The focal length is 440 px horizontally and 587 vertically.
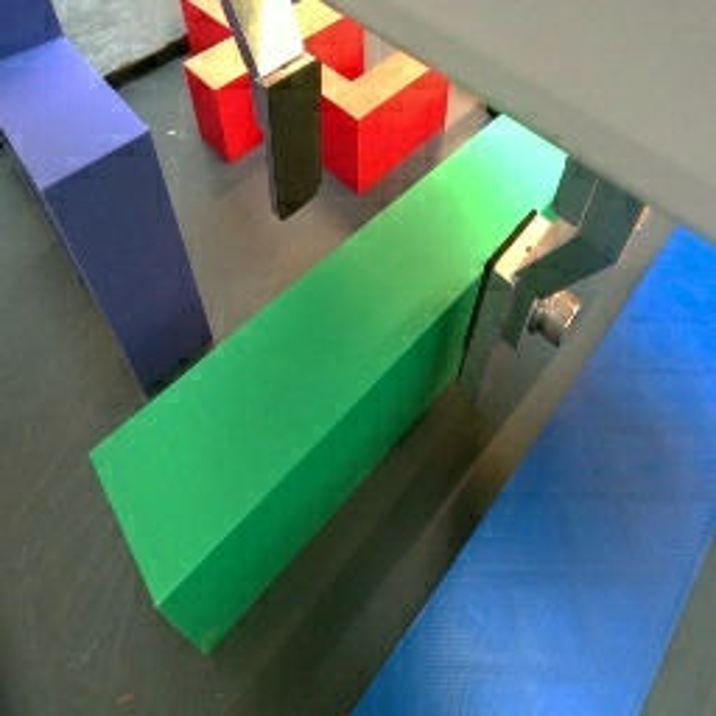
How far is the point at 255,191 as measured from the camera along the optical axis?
0.707ft

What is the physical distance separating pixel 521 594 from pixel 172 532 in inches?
2.99

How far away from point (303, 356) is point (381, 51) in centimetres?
22.3

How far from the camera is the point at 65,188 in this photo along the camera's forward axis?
0.111 metres

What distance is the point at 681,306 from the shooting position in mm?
126

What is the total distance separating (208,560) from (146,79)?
10.13 inches

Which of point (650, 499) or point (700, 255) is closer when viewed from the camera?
point (650, 499)

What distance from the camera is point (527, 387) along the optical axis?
15.8 cm

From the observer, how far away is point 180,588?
0.094 m

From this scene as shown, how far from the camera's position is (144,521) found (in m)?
0.099

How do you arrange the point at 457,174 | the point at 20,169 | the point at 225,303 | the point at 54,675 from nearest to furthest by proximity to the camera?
the point at 54,675, the point at 457,174, the point at 225,303, the point at 20,169

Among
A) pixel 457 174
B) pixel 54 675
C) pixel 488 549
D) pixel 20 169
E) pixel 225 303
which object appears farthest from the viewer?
pixel 20 169

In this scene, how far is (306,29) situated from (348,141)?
6.8 cm

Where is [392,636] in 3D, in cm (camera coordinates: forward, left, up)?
(12.1, -1.2, -5.7)

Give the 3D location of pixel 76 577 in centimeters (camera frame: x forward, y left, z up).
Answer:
(13.0, 8.1, -4.9)

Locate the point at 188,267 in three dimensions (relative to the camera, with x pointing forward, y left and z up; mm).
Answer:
(149, 55, 24)

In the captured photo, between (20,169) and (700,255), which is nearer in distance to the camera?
(700,255)

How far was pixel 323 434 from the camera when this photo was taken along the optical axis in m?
0.109

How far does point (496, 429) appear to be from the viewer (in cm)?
15.1

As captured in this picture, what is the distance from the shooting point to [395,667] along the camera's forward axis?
0.084 meters

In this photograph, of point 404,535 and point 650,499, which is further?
point 404,535

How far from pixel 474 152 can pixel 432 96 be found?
0.229ft

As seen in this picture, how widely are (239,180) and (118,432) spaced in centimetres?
13.7
